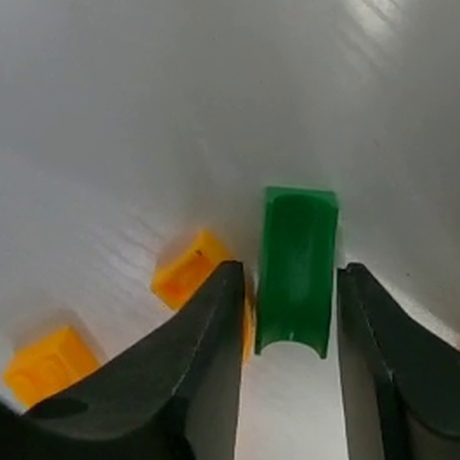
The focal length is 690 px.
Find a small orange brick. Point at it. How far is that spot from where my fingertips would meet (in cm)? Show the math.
Where the fingertips would meet: pixel (289, 274), depth: about 14.9 cm
Small orange brick: pixel (56, 361), depth: about 15.6 cm
Forward = object depth - fingertip depth = 15.6 - 14.9 = 0.7 cm
Right of the fingertips: about -5.4 cm
Down from the fingertips: about 2.1 cm
Distance = sqrt(forward^2 + right^2 + down^2) = sqrt(0.7^2 + (-5.4)^2 + 2.1^2) = 5.8 cm
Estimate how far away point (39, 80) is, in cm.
14.0
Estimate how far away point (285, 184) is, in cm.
15.0
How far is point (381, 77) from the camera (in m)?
0.144
